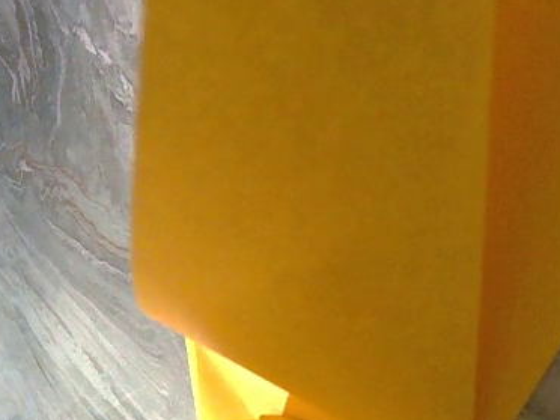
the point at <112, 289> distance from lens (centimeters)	14
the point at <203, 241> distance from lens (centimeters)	9
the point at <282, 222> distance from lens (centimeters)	8
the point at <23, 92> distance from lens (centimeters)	15
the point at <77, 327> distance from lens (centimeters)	17
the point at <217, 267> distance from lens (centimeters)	9
